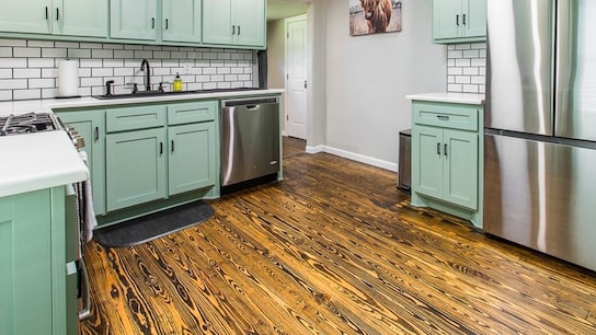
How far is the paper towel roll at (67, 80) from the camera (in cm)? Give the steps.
Endpoints: (67, 59), (67, 97)
Physical size ≈ 29.6 cm
Size in pixels = 97 − 59 = 38 px
Focal length ≈ 390 px
Distance from the camera = focal length × physical size ÷ size in pixels = 390 × 29.6 ÷ 38 = 303.8 cm
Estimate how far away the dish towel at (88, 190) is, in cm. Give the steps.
Endpoints: (81, 150), (92, 238)
Physical size ≈ 36.7 cm
Size in pixels = √((92 − 81)² + (238 − 150)²) = 89 px
Distance from the camera = focal length × physical size ÷ size in pixels = 390 × 36.7 ÷ 89 = 160.8 cm
